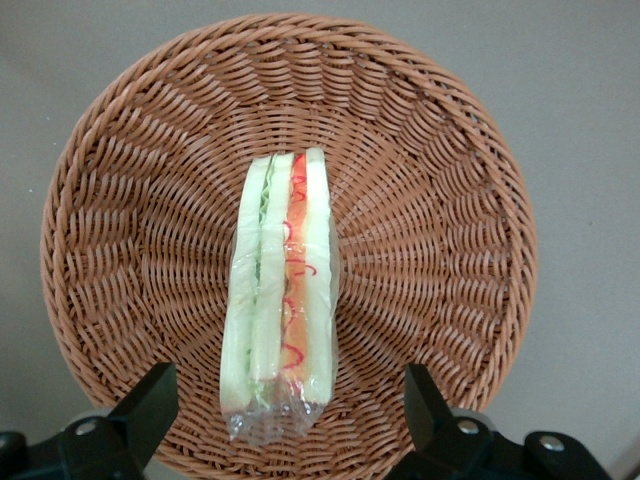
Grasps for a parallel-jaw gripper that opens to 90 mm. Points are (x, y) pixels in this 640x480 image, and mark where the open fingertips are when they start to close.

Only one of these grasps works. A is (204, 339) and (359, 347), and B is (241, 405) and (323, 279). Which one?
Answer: A

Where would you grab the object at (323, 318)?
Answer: [[208, 283], [356, 278]]

